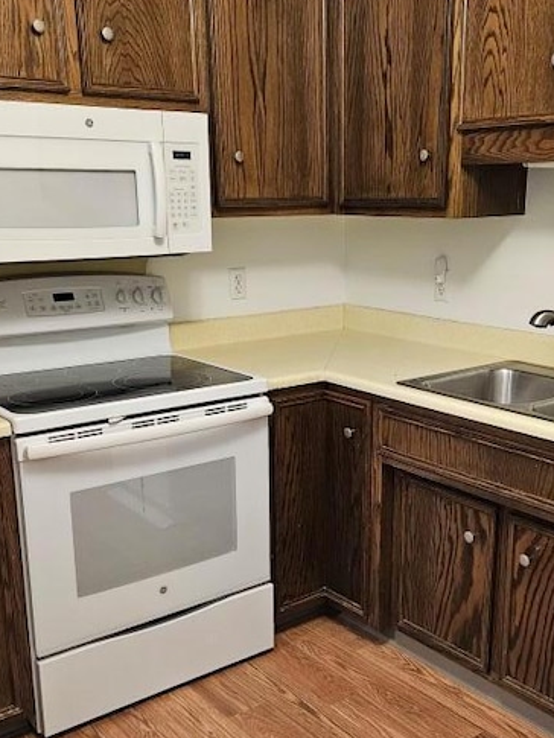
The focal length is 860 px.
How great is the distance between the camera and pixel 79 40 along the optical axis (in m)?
2.41

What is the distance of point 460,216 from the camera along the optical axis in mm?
2596

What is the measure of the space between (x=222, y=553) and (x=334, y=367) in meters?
0.68

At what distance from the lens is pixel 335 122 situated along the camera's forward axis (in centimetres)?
294

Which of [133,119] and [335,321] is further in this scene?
[335,321]

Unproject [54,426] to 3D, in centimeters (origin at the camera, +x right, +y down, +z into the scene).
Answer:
(-55, 15, 214)

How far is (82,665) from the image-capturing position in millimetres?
2257

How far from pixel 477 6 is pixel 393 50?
0.34 meters

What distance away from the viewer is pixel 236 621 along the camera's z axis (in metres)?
2.55

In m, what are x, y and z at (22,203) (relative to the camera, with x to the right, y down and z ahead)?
(-0.66, -0.43, 2.32)

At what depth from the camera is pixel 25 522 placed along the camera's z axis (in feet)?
7.01

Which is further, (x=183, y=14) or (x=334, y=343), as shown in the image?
(x=334, y=343)

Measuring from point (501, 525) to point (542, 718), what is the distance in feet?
1.80

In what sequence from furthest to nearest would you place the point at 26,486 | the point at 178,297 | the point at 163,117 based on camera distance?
the point at 178,297
the point at 163,117
the point at 26,486

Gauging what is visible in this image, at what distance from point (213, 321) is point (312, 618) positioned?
3.61ft

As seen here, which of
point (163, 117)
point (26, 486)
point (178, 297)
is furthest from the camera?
point (178, 297)

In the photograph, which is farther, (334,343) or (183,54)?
(334,343)

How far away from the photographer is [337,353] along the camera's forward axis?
295 cm

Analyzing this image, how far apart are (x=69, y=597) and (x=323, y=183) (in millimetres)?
1595

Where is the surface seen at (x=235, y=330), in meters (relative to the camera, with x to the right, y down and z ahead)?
(-0.15, -0.13, 3.15)

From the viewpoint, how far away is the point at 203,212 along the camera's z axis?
8.60ft

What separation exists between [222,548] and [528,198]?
57.0 inches

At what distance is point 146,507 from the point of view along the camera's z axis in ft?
7.63
